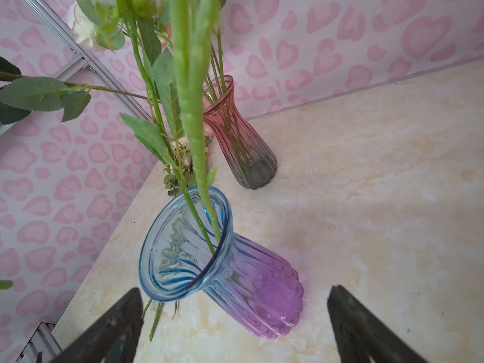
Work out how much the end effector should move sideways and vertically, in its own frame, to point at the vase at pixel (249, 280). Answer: You'd move 1.7 centimeters right and 9.3 centimeters down.
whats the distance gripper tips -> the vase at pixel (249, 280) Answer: I'd put it at 12.7 centimeters.
